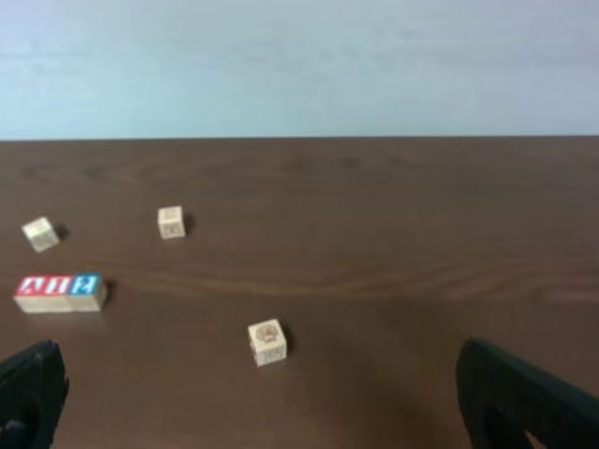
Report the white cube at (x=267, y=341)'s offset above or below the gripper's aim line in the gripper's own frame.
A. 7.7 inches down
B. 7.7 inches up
A
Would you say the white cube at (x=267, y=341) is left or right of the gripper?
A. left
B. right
B
